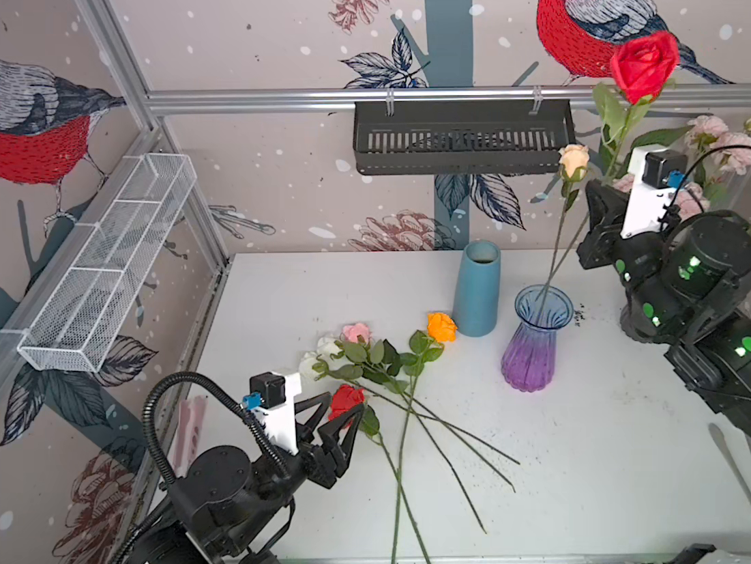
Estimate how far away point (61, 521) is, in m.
0.751
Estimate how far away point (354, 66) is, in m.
0.953
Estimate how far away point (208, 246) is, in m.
1.231
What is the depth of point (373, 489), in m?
0.880
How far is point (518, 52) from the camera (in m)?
0.933
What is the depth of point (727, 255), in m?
0.425
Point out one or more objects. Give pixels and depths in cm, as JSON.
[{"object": "black hanging basket shelf", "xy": [441, 134], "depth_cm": 110.3}, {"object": "white wire mesh basket", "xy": [72, 338], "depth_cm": 70.2}]
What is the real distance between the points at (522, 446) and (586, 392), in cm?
18.5
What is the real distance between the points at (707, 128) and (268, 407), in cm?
90.0
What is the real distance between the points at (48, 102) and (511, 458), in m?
0.952
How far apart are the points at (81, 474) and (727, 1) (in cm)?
134.4
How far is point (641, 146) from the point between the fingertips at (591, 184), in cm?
11.0
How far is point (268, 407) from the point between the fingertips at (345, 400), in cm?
13.3
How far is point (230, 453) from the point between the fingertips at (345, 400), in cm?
18.8
